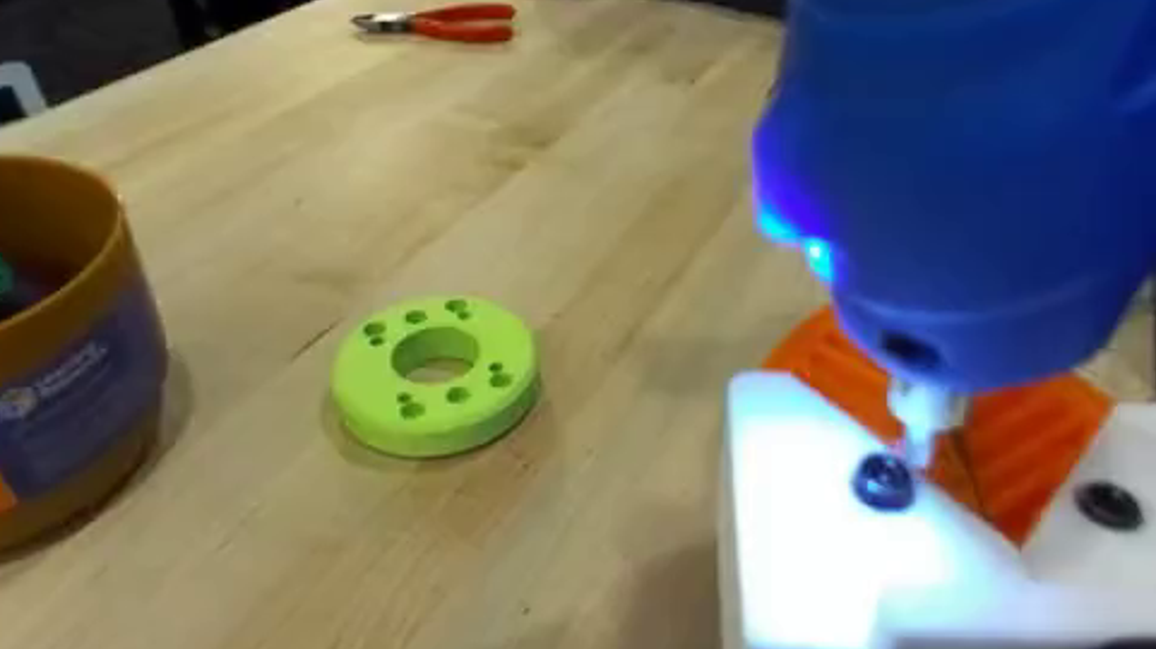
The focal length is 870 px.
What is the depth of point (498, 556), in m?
0.33
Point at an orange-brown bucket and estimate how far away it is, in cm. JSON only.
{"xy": [22, 359], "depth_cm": 27.8}
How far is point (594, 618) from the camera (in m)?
0.31
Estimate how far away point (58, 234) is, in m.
0.36
